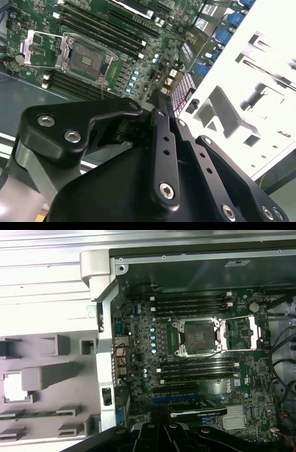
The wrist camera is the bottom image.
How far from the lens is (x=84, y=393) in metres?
0.364

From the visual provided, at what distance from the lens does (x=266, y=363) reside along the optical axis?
0.363 meters

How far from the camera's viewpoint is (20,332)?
14.56 inches

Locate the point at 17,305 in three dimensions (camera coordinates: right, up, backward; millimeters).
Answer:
(-269, 79, -373)

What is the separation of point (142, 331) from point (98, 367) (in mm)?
169

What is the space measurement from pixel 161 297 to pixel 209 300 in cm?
9.5

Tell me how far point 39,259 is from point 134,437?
0.417 metres

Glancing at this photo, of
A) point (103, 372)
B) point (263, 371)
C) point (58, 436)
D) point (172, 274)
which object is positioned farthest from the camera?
point (263, 371)

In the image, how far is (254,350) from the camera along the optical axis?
0.361 meters

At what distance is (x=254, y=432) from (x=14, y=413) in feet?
1.510

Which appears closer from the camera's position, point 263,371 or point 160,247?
point 160,247

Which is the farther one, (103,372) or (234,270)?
(234,270)

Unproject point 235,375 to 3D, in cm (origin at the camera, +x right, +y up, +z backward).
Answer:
(16.6, -6.1, -34.5)

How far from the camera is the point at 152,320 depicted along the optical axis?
0.359 meters

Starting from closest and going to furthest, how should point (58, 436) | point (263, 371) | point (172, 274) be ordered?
point (172, 274) < point (58, 436) < point (263, 371)

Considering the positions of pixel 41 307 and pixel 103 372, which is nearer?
pixel 103 372

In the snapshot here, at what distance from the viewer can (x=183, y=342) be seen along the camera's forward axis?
14.11 inches

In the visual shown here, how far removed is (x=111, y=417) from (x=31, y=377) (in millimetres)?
114

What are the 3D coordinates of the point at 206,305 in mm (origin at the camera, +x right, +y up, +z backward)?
(116, 76, -362)

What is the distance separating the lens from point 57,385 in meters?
0.363

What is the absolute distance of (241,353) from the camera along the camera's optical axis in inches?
14.28

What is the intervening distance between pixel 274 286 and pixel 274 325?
0.079 m

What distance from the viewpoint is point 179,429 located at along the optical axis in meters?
0.109
